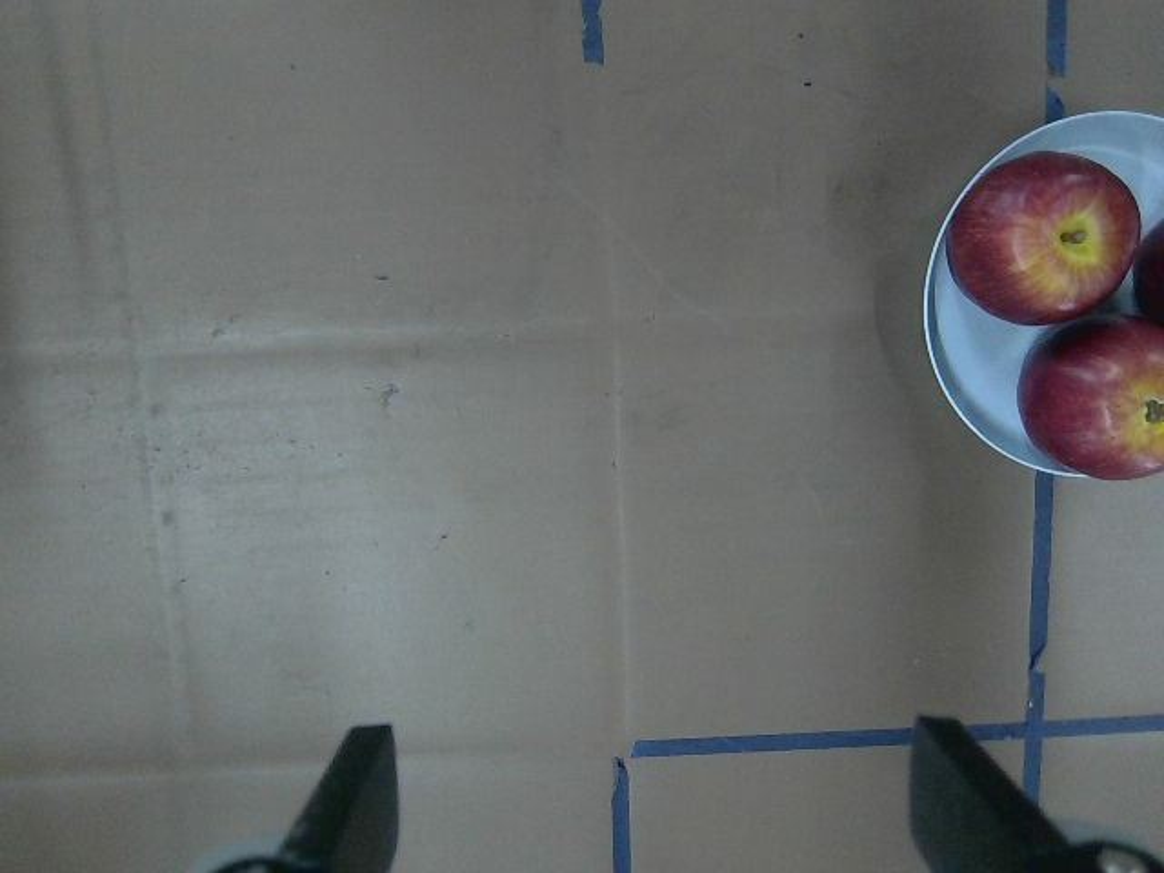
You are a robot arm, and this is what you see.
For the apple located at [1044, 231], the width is 7.8 centimetres.
